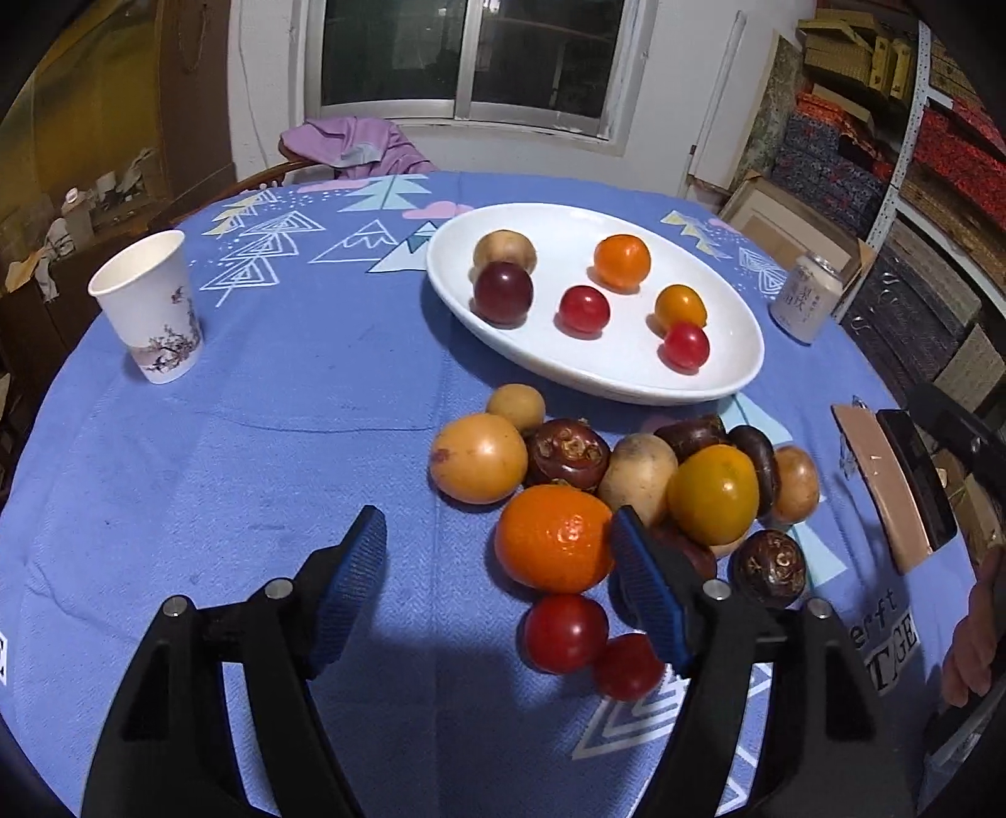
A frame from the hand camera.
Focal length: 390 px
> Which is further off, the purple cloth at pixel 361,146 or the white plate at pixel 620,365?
The purple cloth
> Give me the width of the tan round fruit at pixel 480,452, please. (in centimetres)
Around 4.0 cm
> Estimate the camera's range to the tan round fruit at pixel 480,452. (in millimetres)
Around 150 mm
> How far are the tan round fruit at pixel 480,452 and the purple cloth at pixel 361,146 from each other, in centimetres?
Around 99.9 cm
